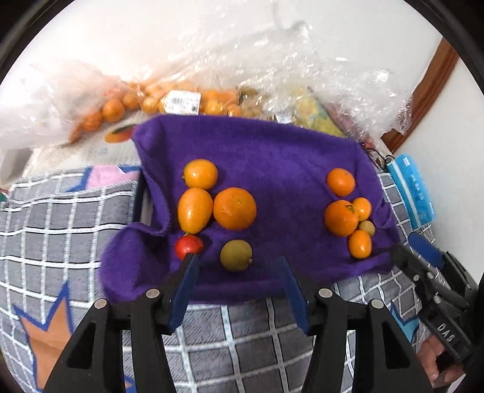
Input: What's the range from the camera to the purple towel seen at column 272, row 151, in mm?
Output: 250 mm
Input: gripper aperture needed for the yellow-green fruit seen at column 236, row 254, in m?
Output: 0.027 m
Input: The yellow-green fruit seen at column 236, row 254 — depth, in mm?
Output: 151 mm
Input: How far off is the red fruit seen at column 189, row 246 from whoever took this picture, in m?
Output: 0.147 m
